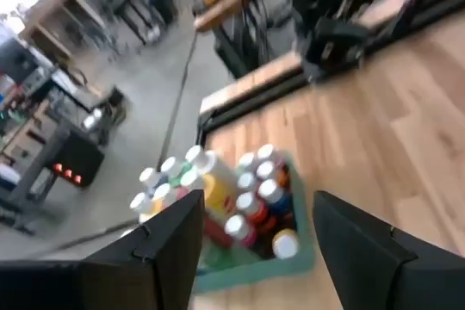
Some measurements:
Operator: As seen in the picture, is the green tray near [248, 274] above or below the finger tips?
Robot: below
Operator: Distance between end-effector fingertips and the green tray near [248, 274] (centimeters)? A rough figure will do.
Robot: approx. 34 cm
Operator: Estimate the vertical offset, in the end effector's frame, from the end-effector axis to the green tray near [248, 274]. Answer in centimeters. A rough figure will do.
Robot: 25 cm down
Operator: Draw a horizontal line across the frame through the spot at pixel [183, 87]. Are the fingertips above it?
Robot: no
